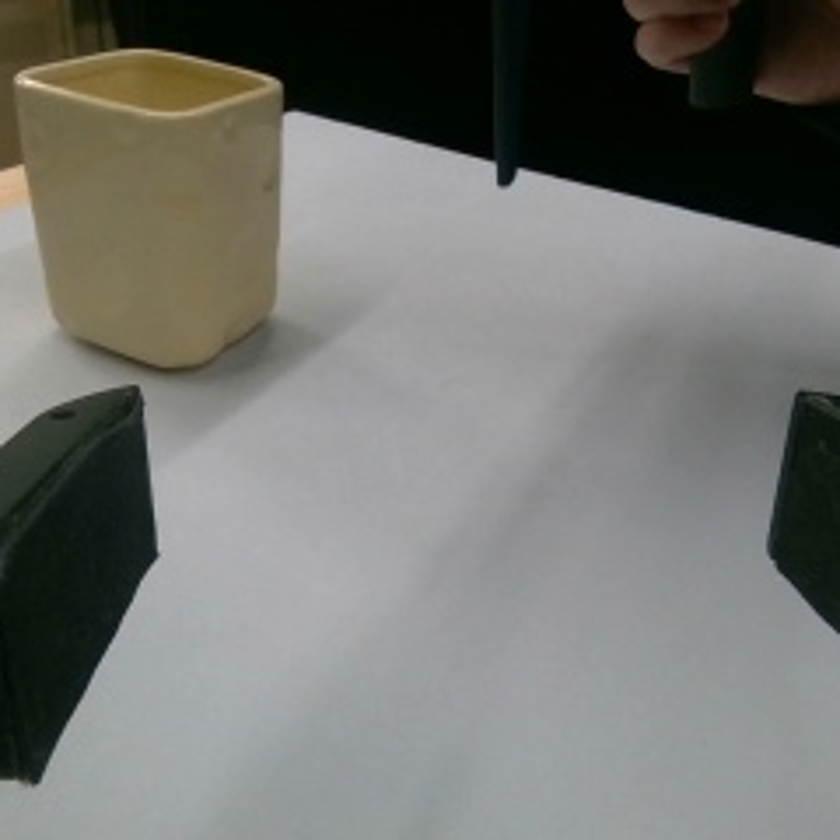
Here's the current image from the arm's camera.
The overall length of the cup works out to 5.4 inches.
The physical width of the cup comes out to 3.9 inches.
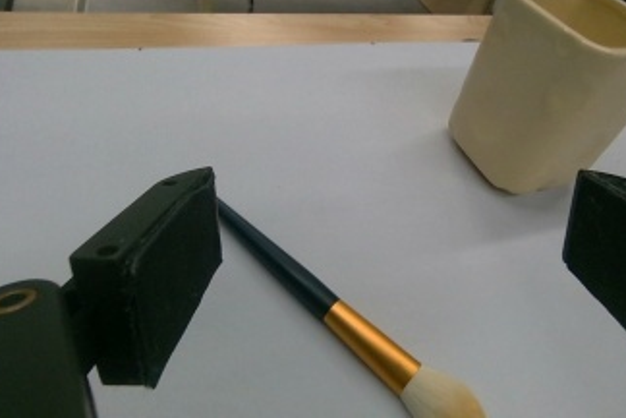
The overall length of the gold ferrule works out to 1.8 inches.
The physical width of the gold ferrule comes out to 0.6 inches.
